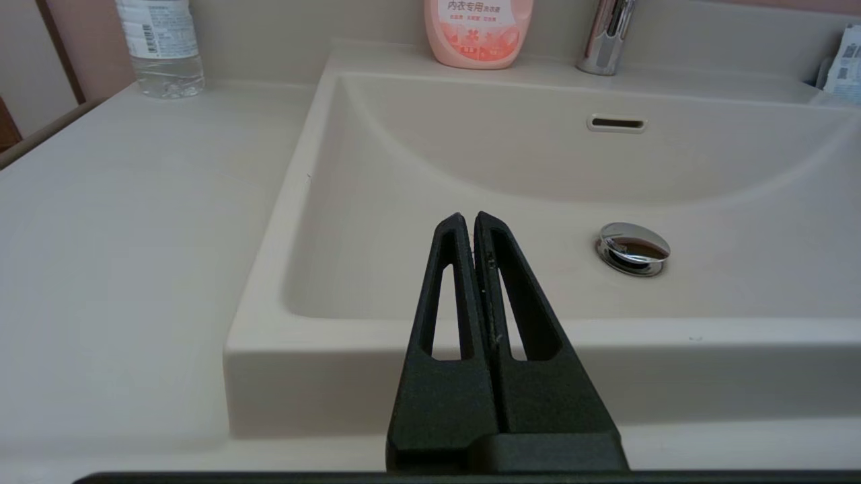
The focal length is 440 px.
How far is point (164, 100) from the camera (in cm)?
44.9
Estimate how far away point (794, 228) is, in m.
0.448
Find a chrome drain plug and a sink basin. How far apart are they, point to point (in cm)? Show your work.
Chrome drain plug: pixel (632, 247), depth ≈ 41.0 cm
Sink basin: pixel (718, 341), depth ≈ 18.1 cm
Difference across the image ≈ 8.0 cm
Depth difference = 41.0 - 18.1 = 22.9 cm
Total distance = √(difference across the image² + depth difference²) = √(8.0² + 22.9²) = 24.3 cm
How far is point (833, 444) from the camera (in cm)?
21.2
